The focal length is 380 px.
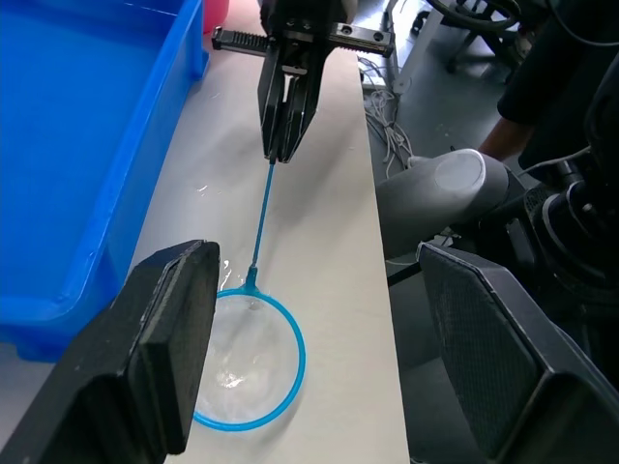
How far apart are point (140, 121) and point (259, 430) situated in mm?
174

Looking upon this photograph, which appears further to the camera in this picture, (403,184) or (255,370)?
(403,184)

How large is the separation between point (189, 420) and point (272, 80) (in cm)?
20.2

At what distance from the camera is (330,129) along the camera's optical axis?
1.108ft

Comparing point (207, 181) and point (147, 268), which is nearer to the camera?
point (147, 268)

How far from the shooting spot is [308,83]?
0.763ft

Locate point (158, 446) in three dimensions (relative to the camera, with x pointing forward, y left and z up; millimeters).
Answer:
(63, 25, -36)

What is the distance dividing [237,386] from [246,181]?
0.475 feet

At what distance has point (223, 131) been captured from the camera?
1.015ft

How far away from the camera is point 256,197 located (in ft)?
0.91

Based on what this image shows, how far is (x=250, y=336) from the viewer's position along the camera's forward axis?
0.721 ft

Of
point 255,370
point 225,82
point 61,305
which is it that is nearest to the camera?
point 61,305

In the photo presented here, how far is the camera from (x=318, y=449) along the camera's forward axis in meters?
0.20

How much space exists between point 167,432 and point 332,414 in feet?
0.54

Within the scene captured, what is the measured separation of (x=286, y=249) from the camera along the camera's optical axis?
261mm

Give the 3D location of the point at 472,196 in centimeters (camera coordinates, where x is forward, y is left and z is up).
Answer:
(40.4, -17.6, 3.6)

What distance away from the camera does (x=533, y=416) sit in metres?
0.06

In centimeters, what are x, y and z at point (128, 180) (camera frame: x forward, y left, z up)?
(18.0, 8.6, 2.4)

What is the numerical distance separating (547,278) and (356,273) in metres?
0.19

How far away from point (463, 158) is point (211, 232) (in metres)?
0.30

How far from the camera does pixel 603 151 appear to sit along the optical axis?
0.949 feet

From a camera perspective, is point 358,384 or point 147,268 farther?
point 358,384

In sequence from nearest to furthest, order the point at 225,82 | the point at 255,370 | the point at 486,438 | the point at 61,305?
the point at 486,438 → the point at 61,305 → the point at 255,370 → the point at 225,82
